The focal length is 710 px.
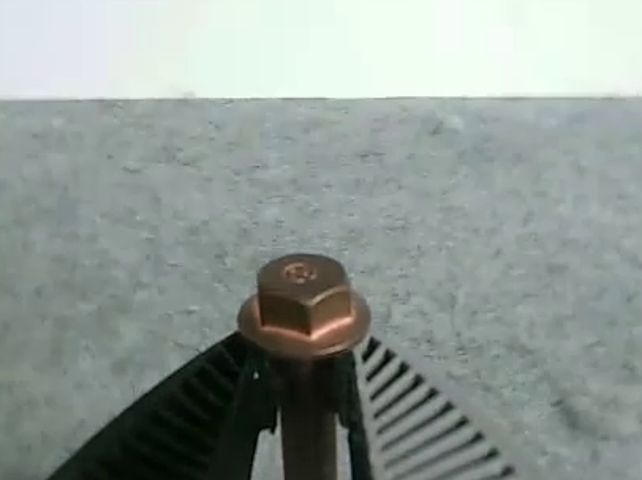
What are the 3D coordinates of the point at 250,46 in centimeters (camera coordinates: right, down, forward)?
(-4.2, -11.5, 42.3)

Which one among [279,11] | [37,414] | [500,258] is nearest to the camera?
[37,414]

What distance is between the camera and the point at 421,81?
460 mm

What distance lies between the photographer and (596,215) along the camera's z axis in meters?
0.391

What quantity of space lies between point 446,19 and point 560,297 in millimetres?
194

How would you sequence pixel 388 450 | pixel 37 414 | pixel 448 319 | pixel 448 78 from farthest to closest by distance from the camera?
pixel 448 78 > pixel 448 319 > pixel 37 414 > pixel 388 450

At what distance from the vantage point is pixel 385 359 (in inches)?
4.49

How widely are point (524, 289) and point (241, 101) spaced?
21.3 centimetres

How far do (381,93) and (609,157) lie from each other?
14.5cm

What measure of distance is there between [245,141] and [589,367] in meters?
0.221

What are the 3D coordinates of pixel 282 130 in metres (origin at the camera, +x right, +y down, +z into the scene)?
(-0.023, -0.066, 0.426)

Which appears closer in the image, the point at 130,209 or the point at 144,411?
the point at 144,411

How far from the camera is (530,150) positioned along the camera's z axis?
0.435 meters

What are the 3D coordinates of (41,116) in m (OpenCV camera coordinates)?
(-0.163, -0.073, 0.414)

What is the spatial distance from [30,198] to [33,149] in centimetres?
4.6

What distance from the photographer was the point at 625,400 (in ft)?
0.958

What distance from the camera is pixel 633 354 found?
1.026ft

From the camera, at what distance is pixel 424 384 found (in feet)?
0.352

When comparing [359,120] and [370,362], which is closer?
[370,362]

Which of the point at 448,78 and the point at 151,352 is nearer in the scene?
the point at 151,352

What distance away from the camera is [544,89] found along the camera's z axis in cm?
48.2

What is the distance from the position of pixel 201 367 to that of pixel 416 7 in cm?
35.9

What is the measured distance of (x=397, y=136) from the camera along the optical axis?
43.3 centimetres
